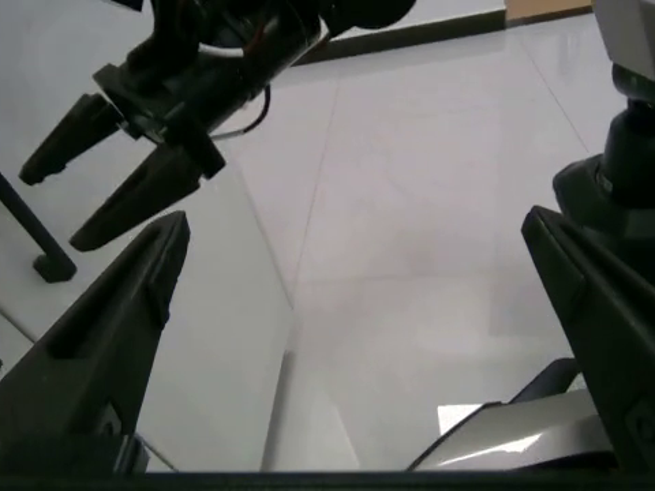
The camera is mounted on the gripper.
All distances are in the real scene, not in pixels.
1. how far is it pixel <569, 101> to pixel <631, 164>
around 1097mm
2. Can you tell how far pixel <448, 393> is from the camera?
around 805mm
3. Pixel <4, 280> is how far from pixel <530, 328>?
around 833mm
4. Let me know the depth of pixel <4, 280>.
around 308mm
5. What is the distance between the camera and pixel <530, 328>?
around 852mm
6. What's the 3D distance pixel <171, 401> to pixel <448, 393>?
around 520mm
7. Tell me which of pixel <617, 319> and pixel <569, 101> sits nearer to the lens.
pixel <617, 319>
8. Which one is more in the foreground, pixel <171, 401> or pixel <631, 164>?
pixel <631, 164>
